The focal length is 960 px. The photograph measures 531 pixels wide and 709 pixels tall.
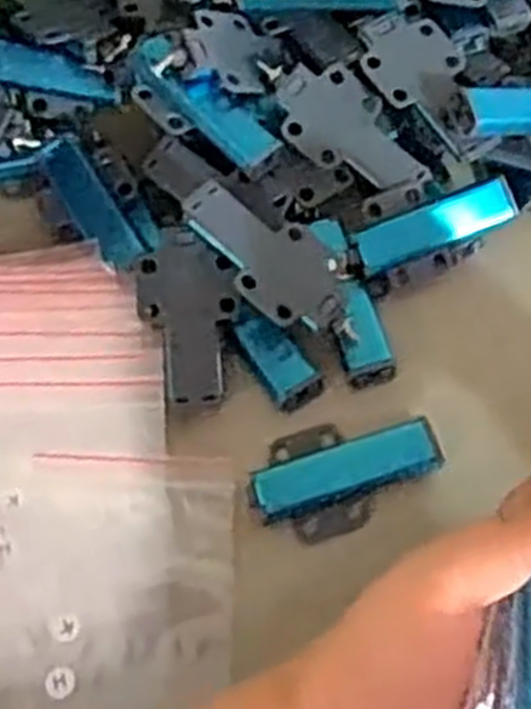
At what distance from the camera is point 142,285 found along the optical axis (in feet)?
1.329

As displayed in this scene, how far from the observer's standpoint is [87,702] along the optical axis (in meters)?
0.362

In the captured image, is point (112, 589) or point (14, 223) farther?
point (14, 223)

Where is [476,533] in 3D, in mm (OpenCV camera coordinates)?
(61, 51, 280)

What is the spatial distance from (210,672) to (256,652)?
0.059 ft

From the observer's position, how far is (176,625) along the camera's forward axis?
370mm

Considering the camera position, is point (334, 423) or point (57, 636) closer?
point (57, 636)

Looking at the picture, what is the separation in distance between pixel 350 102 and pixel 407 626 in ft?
0.767

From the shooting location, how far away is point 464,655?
0.927ft

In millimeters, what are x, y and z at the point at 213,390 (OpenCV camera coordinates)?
(-21, 14, 398)

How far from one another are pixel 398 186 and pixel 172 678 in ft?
0.724

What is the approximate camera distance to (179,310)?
0.403 metres

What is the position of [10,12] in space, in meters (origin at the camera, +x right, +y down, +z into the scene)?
(-0.118, -0.158, 0.440)

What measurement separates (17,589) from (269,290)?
146mm

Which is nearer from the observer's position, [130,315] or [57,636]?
[57,636]

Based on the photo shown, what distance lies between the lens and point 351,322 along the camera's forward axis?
403mm

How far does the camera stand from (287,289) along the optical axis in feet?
1.300

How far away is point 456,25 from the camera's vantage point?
0.428m

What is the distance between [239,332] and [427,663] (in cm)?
16.7

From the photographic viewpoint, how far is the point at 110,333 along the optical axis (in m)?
0.400

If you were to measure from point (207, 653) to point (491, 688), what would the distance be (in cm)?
12.2
